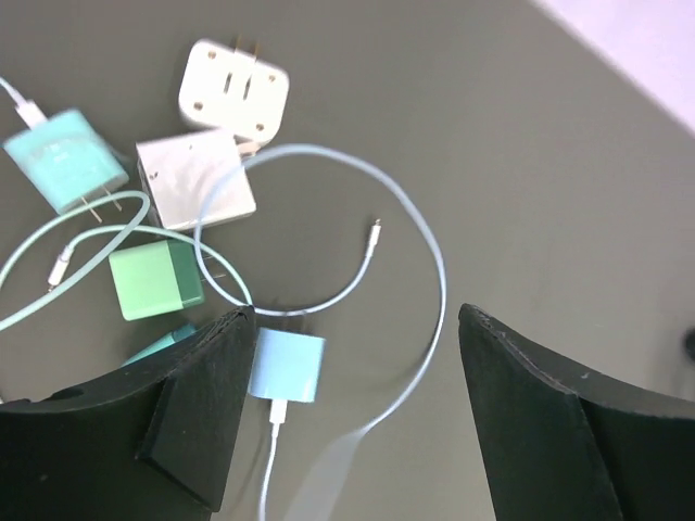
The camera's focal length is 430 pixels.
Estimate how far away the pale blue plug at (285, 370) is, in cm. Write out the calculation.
Physical span ≈ 4.3 cm
Endpoints: (281, 400), (291, 332)
Span in the image = √((291 − 281)² + (400 − 332)²) = 69 px
Distance = focal length × physical span ÷ span in the image = 430 × 4.3 ÷ 69 = 26.8 cm
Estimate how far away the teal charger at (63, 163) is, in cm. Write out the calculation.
Physical span ≈ 4.1 cm
Endpoints: (34, 184), (100, 138)
Span in the image = √((100 − 34)² + (184 − 138)²) = 80 px
Distance = focal length × physical span ÷ span in the image = 430 × 4.1 ÷ 80 = 22.0 cm
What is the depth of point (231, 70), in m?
0.28
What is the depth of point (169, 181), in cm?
24.6
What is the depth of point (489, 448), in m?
0.12
